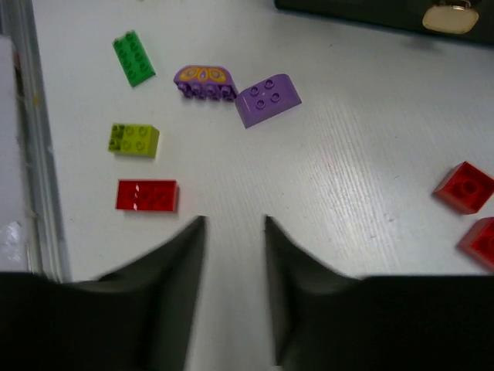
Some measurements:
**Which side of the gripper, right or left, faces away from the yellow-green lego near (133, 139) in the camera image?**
right

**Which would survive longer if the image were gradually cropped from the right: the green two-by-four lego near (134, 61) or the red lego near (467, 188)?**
the green two-by-four lego

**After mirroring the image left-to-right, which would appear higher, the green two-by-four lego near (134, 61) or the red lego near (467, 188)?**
the green two-by-four lego

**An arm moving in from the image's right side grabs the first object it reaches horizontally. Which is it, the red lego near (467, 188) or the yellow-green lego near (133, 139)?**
the red lego

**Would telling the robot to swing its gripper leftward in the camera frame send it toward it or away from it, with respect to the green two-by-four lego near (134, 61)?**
toward it

